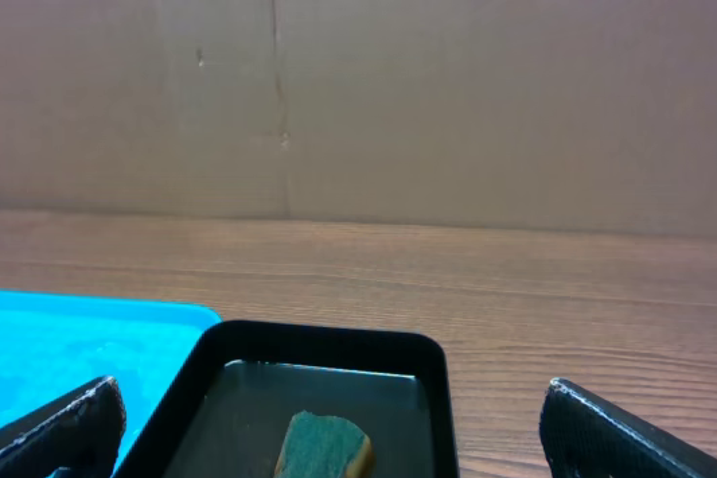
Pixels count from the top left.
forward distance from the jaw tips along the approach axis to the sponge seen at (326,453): 11.3 cm
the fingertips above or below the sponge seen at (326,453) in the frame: above
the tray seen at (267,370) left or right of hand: left
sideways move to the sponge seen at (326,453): 0.3 cm left
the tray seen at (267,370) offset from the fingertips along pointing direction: 21.3 cm
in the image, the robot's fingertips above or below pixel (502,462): above
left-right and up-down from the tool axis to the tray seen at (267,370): 5.4 cm left and 17.8 cm down
